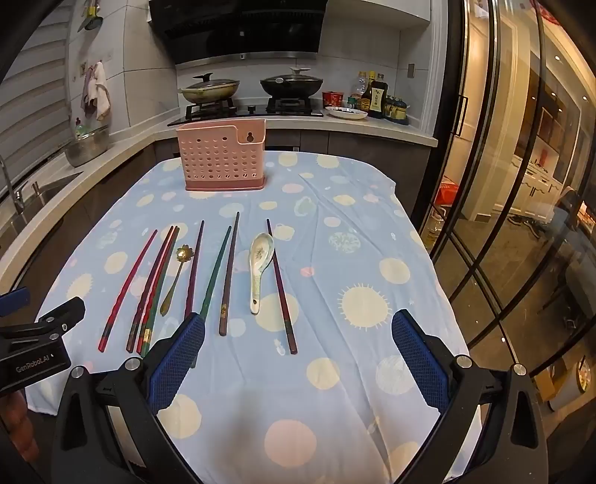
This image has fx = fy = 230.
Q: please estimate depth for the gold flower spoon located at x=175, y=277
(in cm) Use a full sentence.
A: From the lens, the gold flower spoon located at x=175, y=277 is about 28.8 cm away.
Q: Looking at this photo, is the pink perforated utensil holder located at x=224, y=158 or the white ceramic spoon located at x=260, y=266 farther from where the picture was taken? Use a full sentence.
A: Comparing the pink perforated utensil holder located at x=224, y=158 with the white ceramic spoon located at x=260, y=266, the object at greater depth is the pink perforated utensil holder.
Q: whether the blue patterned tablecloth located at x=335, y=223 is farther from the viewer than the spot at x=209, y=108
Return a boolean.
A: false
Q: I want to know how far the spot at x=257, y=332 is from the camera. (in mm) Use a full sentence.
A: Relative to the camera, the spot at x=257, y=332 sits at a depth of 241 mm.
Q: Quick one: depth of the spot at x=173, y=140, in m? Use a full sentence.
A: The estimated depth of the spot at x=173, y=140 from the camera is 0.847 m.
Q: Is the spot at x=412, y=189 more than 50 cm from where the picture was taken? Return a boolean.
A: true
